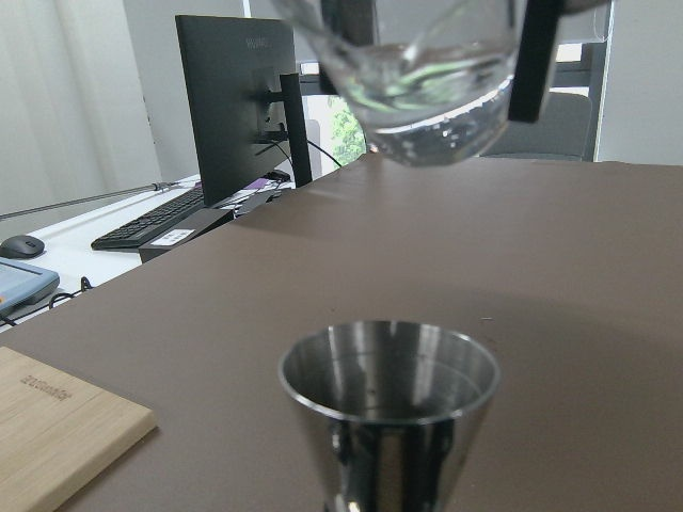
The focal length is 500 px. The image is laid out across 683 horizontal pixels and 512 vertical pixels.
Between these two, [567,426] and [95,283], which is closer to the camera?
[567,426]

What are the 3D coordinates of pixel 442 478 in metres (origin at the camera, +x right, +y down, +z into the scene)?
(0.020, 0.044, 0.099)

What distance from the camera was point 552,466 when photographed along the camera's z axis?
351mm

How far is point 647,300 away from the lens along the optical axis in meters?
0.545

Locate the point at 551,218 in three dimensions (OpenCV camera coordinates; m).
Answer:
(0.339, -0.066, 0.804)

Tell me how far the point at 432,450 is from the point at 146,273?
0.695 m

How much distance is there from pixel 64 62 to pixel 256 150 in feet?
5.620

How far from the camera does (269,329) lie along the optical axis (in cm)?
55.4

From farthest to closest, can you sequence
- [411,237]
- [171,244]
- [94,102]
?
[94,102] → [171,244] → [411,237]

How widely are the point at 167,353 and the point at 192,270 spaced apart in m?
0.215

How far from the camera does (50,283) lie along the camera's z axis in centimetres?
90.8

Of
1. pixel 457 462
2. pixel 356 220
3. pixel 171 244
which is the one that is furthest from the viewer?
pixel 171 244

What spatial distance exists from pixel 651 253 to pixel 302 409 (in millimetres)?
694

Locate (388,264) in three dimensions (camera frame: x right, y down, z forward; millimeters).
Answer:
(65, 7, 687)

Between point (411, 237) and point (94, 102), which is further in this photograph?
point (94, 102)

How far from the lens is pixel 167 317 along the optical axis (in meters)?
0.598

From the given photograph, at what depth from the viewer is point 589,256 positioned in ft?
2.163

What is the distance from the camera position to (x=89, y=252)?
1.103 metres

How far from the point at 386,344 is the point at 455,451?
0.038m

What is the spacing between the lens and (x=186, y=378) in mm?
482

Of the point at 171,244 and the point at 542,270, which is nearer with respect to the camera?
the point at 542,270

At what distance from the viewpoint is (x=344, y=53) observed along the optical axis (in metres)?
0.123

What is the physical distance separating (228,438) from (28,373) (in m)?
0.228
